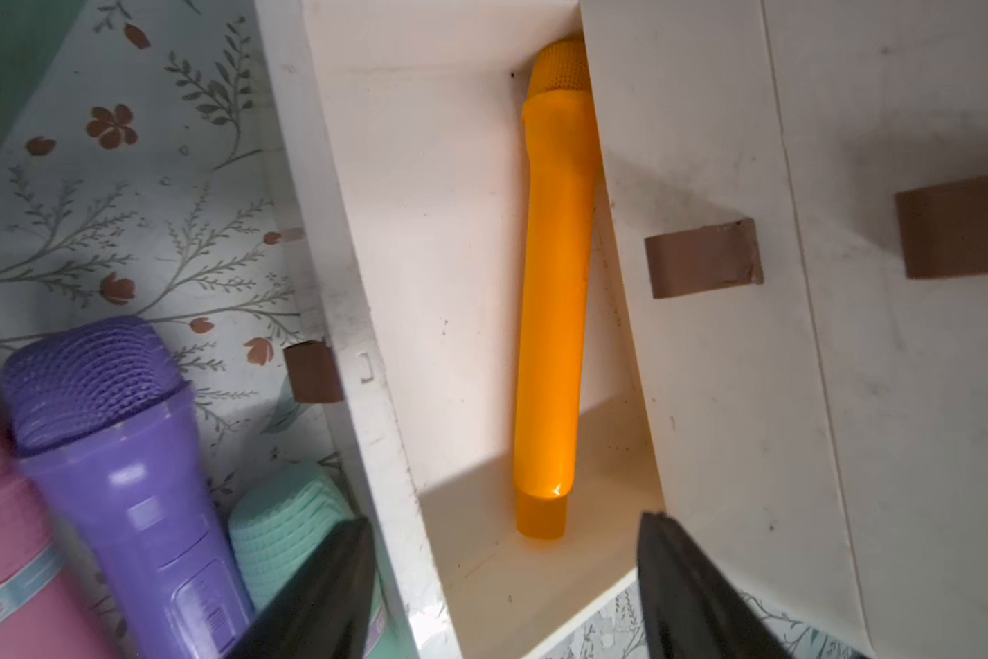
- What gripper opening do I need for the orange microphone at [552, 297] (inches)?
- 1.3 inches
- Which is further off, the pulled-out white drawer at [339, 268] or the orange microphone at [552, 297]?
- the orange microphone
